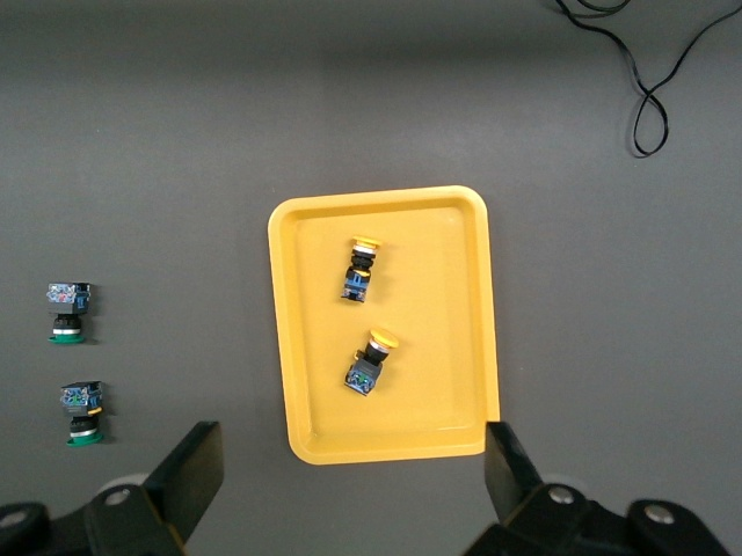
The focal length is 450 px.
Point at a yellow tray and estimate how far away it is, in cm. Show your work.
Location: (431, 402)
Opposite edges: (375, 193), (396, 459)
Size in pixels = √((396 − 375)² + (459 − 193)²) = 267 px
Real size ≈ 33.2 cm
Depth = focal length × real size / size in pixels = 450 × 33.2 / 267 = 56.0 cm
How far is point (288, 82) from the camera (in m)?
0.56
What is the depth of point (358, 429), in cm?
58.8
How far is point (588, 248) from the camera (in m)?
0.56
